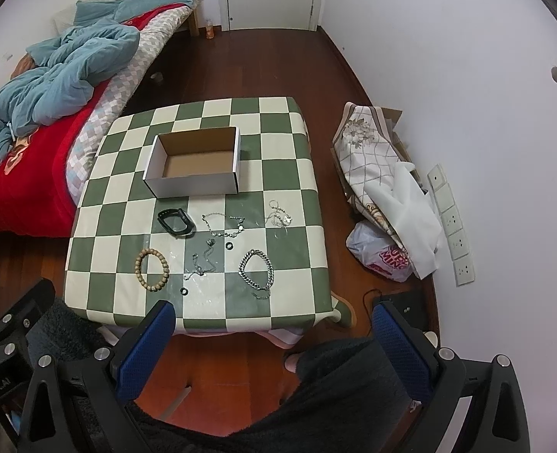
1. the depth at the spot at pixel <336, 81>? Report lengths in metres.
around 1.388m
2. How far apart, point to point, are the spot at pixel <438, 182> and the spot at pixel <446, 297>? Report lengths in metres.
around 0.431m
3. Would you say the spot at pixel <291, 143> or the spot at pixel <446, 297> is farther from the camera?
the spot at pixel <446, 297>
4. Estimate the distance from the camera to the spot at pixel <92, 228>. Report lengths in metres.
around 0.414m
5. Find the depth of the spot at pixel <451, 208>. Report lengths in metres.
around 0.678m
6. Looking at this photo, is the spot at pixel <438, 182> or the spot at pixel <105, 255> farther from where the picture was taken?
the spot at pixel <438, 182>
